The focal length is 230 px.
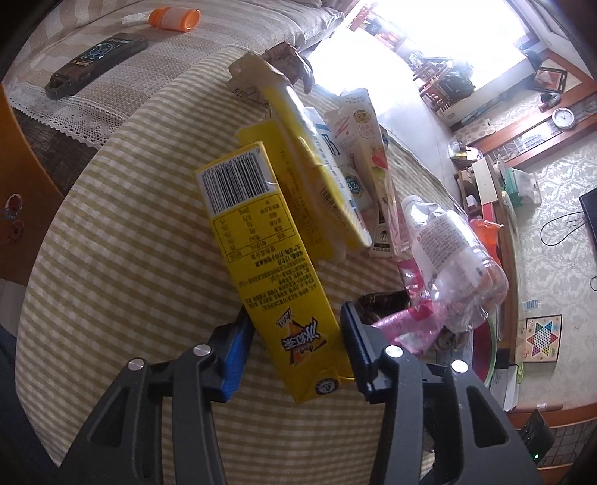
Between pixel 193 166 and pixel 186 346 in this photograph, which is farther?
pixel 193 166

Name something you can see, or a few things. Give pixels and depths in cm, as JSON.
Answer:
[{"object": "flattened yellow carton", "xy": [261, 238], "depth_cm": 9.8}]

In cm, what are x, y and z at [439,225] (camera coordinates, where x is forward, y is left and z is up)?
(15.7, -11.2, 2.1)

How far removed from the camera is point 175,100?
0.530 ft

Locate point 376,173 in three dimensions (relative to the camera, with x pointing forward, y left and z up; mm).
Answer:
(170, -62, 63)

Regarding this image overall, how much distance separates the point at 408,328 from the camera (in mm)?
140

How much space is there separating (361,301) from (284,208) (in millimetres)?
125

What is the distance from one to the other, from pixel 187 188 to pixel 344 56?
212.4cm

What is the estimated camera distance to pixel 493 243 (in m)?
0.188

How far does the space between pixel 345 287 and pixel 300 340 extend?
0.104 metres

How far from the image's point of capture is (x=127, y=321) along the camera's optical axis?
11.1 centimetres

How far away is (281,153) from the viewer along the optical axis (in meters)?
0.126

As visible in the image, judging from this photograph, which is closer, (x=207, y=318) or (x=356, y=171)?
(x=207, y=318)

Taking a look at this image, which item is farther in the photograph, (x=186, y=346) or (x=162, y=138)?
(x=162, y=138)

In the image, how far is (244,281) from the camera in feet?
0.320

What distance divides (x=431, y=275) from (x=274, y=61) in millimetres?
229

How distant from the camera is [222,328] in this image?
0.306ft

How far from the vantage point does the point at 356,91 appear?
0.170 metres
